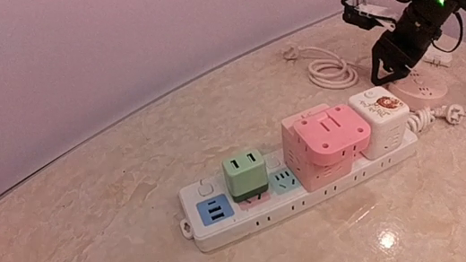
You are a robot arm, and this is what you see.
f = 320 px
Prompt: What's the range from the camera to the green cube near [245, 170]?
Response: 0.307 m.

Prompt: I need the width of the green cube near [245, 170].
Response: 0.042 m.

